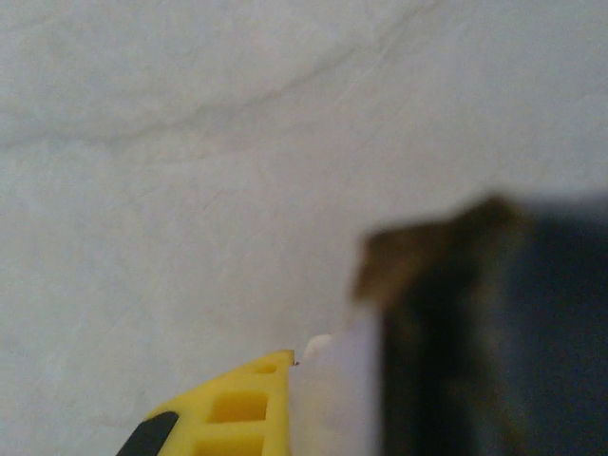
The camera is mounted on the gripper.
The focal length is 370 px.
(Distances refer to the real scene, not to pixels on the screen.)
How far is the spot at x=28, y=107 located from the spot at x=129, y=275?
7.7cm
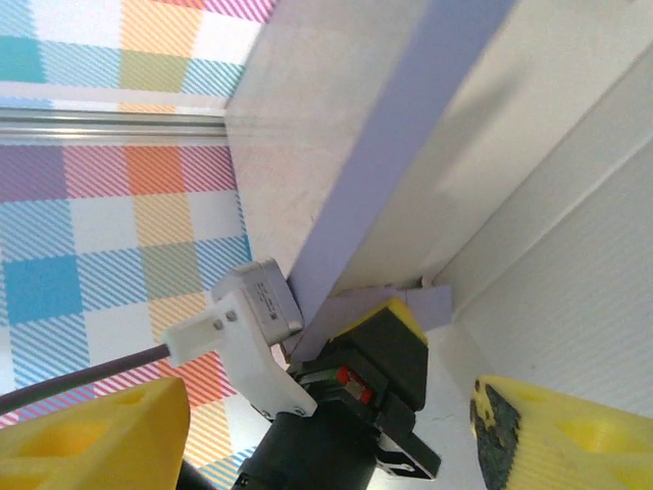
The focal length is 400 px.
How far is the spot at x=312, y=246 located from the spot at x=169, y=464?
12.0cm
